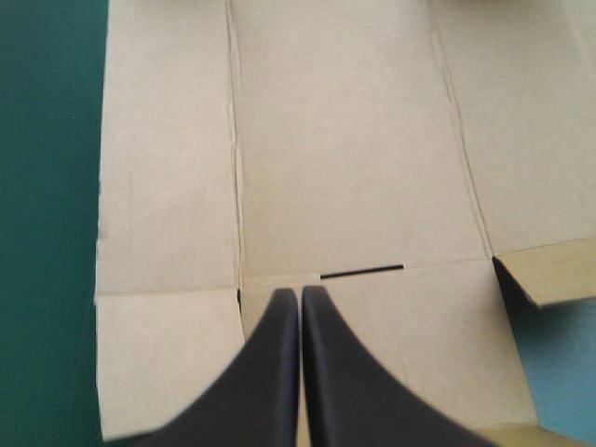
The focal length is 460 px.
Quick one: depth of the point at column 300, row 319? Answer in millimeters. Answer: It's 100 millimeters away.
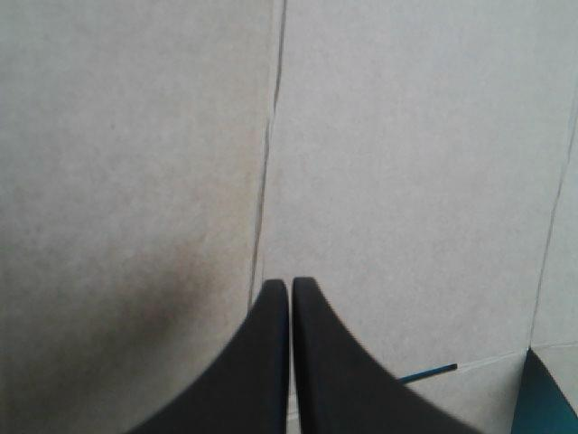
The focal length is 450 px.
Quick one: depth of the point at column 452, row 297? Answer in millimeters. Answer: It's 220 millimeters away.
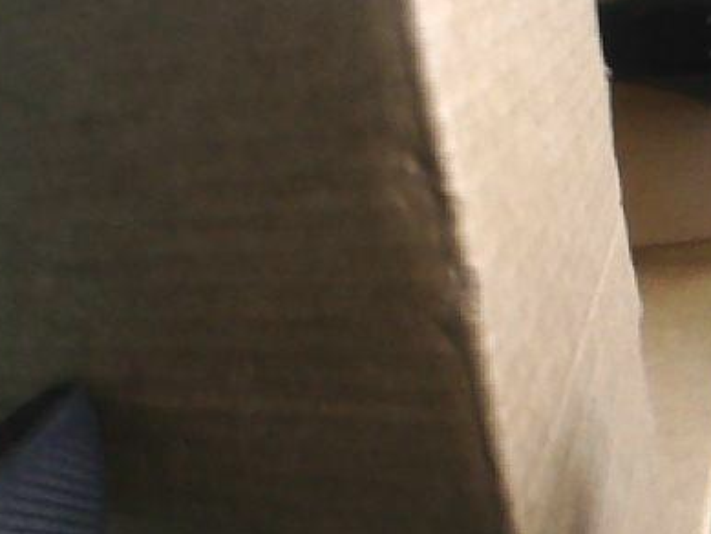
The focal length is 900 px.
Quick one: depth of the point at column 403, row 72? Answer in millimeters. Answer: It's 86 millimeters away.
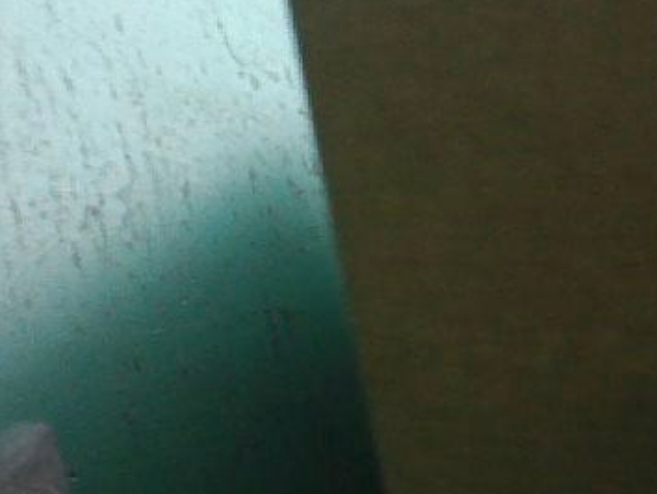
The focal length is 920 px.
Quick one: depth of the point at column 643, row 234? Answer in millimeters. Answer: It's 114 millimeters away.
